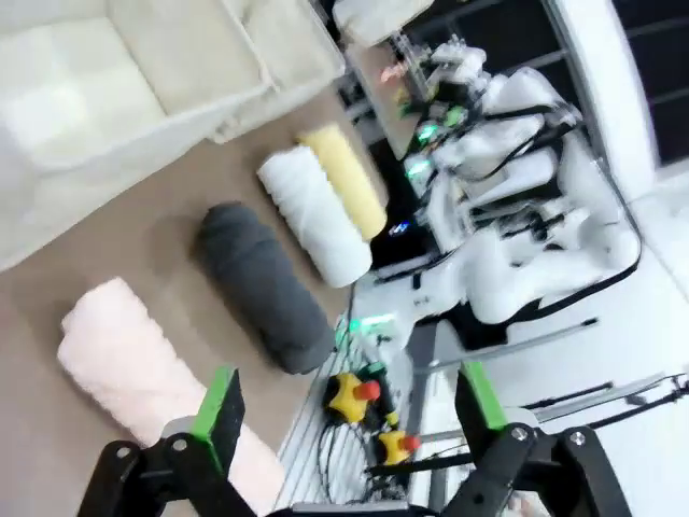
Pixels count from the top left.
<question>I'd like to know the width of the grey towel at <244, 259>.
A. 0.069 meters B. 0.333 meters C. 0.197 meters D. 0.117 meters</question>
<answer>A.</answer>
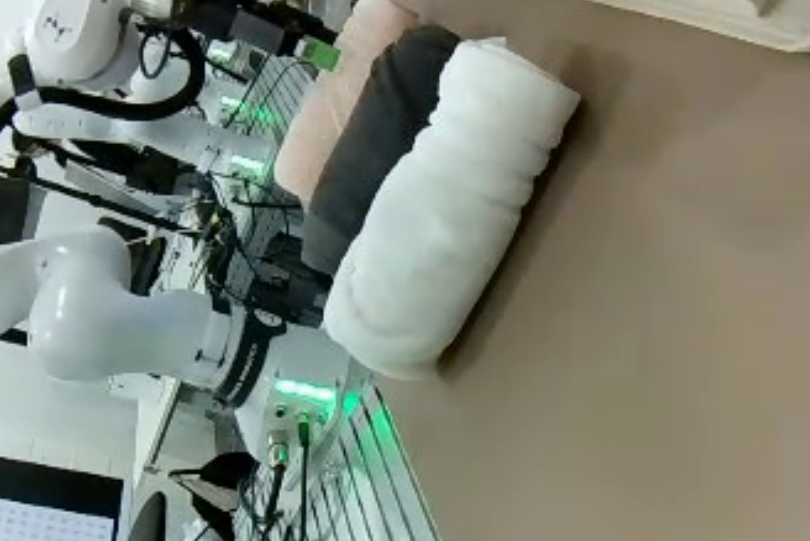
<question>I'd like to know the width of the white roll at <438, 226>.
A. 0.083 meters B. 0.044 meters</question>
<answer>A.</answer>
